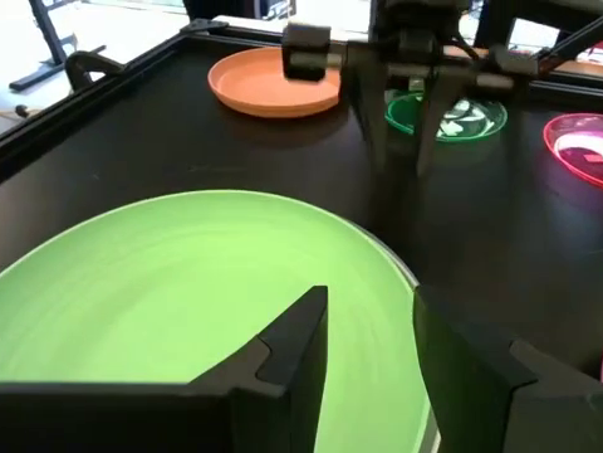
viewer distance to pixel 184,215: 30.3 centimetres
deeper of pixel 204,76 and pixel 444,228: pixel 204,76
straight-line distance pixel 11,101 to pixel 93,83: 242.5 centimetres
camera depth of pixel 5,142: 42.3 centimetres
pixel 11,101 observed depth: 243.7 centimetres
